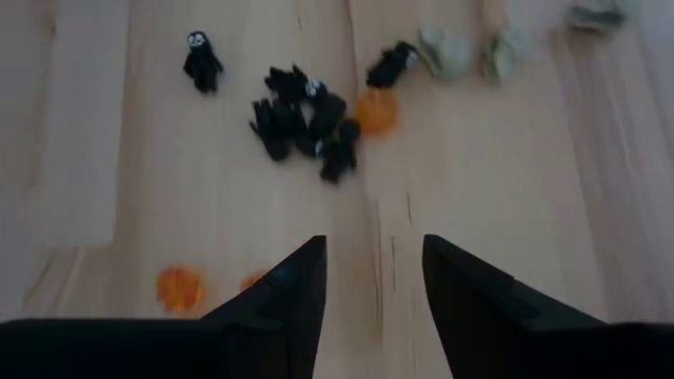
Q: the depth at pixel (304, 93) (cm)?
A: 18.7
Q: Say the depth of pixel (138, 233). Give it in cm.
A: 18.2
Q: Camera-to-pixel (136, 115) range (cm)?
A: 19.7
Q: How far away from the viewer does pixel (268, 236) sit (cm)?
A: 18.0
